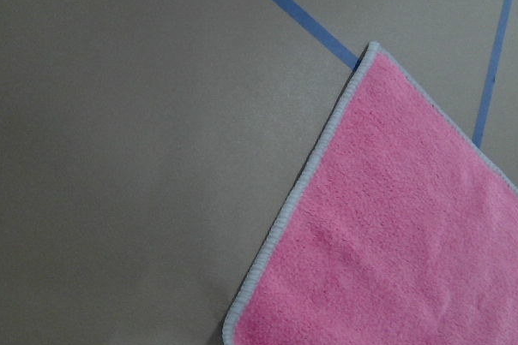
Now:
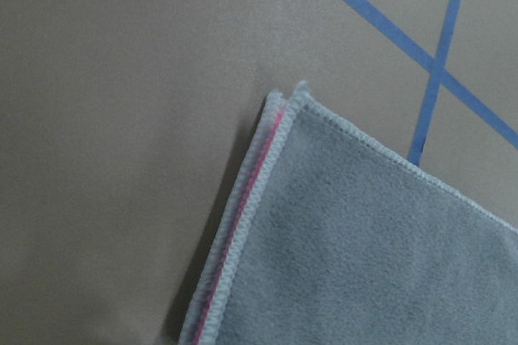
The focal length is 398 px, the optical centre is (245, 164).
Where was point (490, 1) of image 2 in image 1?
[513, 109]
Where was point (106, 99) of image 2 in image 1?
[229, 177]
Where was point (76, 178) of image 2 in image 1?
[205, 234]
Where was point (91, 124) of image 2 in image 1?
[217, 195]
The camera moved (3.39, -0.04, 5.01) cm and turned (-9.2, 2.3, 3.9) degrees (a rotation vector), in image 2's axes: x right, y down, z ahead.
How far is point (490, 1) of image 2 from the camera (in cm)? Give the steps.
Match in image 1: (513, 109)
Lens distortion: small
Without the rotation = (513, 109) rotated by (9.2, -2.3, -3.9) degrees = (494, 26)
Shift in y = 26 - 1 = 25 px
Pixels from centre = 26 - 164 = -138 px
Depth = (focal length × move down - pixels from centre × move ahead) / shift = (398 × (-0.04) - (-138) × 5.01) / 25 = (-15.92 - (-691.38)) / 25 = 675.46 / 25 = 27.0 cm
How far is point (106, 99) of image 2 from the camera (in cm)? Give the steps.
Match in image 1: (229, 177)
Lens distortion: small
Without the rotation = (229, 177) rotated by (9.2, -2.3, -3.9) degrees = (211, 114)
Shift in x = 211 - 106 = 105 px
Pixels from centre = 211 - 245 = -34 px
Depth = (focal length × move right - pixels from centre × move ahead) / shift = (398 × 3.39 - (-34) × 5.01) / 105 = (1349.22 - (-170.34)) / 105 = 1519.56 / 105 = 14.5 cm
